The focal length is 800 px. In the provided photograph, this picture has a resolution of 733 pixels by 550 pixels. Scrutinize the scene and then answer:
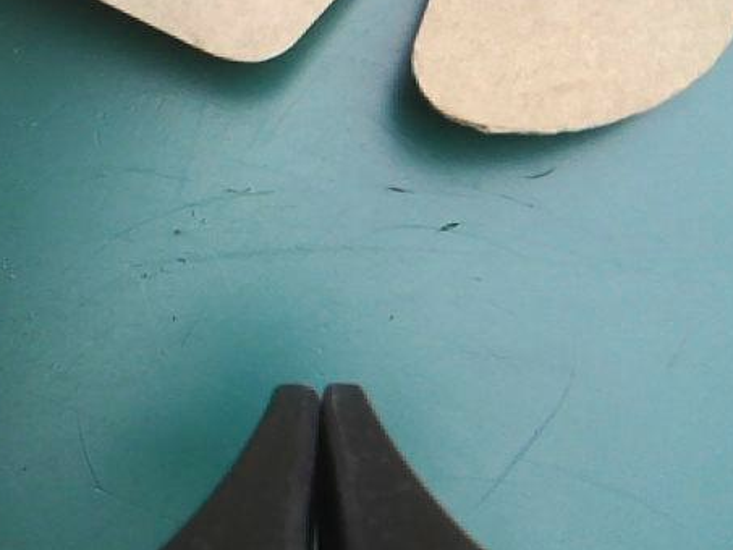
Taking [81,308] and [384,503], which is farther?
[81,308]

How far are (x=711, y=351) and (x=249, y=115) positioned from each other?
0.515 ft

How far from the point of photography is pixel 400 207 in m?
0.24

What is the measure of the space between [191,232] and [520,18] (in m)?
0.12

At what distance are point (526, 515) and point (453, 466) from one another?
0.03 metres

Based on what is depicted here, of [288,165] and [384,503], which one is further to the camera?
[288,165]

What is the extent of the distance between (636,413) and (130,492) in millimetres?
150

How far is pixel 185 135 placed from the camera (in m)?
0.23

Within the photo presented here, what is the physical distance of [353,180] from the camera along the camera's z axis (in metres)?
0.24

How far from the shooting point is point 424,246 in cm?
24.3

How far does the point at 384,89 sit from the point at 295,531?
0.603 ft

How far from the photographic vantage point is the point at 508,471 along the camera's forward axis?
242 millimetres

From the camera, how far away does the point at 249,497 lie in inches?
3.41

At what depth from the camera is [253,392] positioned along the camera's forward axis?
0.23 m

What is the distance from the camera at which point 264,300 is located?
23.5 cm

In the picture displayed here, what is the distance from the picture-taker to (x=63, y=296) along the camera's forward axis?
0.23m

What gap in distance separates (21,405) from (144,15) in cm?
11.7

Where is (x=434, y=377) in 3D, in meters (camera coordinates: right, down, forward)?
(0.020, 0.030, 0.241)

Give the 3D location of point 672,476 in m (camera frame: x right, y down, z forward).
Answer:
(0.090, 0.059, 0.249)

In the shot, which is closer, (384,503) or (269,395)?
(384,503)

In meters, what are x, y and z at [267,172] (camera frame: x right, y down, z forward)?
(-0.030, -0.031, 0.238)
